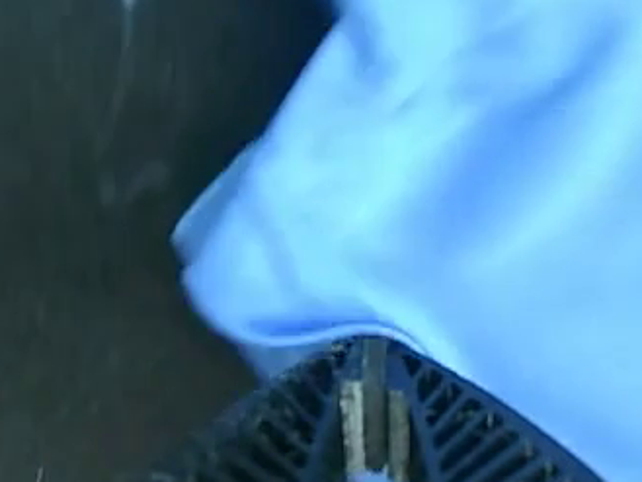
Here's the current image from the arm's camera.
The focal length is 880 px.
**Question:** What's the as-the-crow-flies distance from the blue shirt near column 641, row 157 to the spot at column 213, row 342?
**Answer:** 7.9 centimeters

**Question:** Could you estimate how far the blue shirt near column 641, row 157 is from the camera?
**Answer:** 13.0 centimeters

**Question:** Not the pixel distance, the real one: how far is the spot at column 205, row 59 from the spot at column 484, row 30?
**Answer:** 4.3 centimeters

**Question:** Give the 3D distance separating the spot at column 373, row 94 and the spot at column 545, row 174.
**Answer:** 2.9 centimeters

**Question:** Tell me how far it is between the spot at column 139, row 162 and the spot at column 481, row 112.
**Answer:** 5.5 centimeters

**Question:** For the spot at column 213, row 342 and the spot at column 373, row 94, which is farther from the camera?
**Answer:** the spot at column 213, row 342

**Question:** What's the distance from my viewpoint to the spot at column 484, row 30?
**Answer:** 12.3 centimeters

